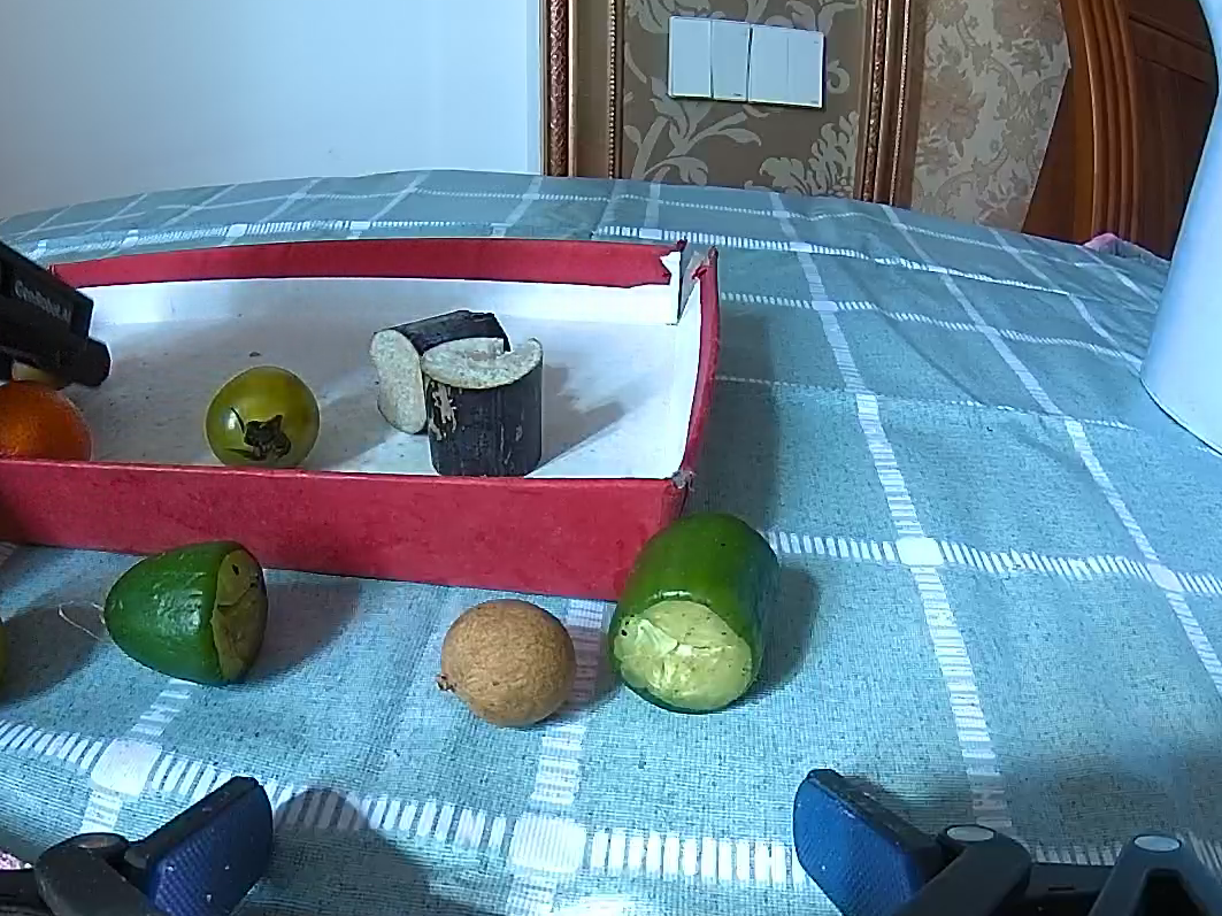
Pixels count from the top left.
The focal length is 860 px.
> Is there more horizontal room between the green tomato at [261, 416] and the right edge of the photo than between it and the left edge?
yes
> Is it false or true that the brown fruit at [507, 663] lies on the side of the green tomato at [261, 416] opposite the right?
false
